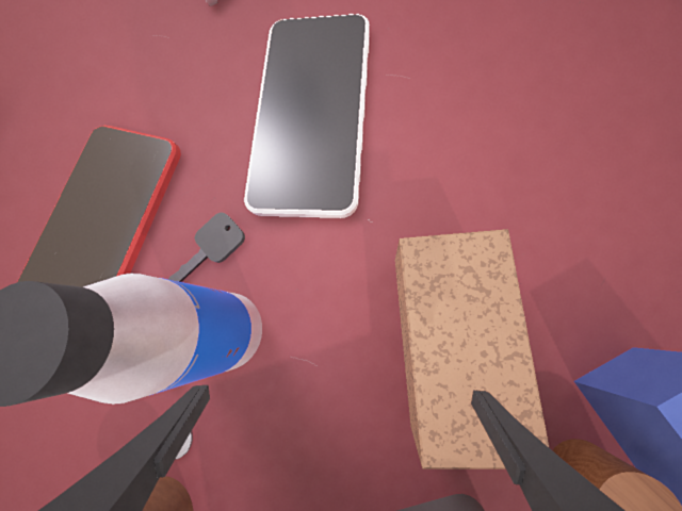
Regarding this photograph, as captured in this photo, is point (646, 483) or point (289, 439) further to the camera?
point (289, 439)

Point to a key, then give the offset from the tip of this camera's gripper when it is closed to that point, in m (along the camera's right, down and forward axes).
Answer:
(212, 244), offset (-0.079, -0.048, 0.097)

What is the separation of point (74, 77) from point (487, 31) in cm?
30.7

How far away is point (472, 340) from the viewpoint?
115 mm

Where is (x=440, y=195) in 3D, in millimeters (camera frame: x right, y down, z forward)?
(58, -35, 177)

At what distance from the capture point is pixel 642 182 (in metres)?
0.16

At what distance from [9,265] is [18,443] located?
114 millimetres

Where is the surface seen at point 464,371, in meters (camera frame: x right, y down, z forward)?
(0.046, 0.043, 0.113)

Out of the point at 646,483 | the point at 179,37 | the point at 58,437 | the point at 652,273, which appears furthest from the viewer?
the point at 179,37

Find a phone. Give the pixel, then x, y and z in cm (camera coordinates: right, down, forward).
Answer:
(310,118), at (-1.9, -8.6, 19.1)

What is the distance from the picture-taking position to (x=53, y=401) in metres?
0.18

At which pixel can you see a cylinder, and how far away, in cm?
(617, 477), 11.1 cm

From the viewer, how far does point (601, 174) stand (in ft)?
0.55

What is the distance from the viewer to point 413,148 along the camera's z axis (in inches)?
7.32

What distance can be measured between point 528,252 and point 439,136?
85 mm

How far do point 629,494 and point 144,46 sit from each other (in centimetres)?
37.9

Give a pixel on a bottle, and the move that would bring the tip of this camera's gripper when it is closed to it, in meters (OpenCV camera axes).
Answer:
[118, 338], offset (-0.064, -0.017, -0.001)

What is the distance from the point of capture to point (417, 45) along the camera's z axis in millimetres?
202

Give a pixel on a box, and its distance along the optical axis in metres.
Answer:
[464, 344], 0.115 metres

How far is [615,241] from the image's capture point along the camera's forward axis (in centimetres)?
15.9

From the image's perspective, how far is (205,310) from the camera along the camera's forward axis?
12.2cm

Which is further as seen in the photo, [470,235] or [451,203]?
[451,203]
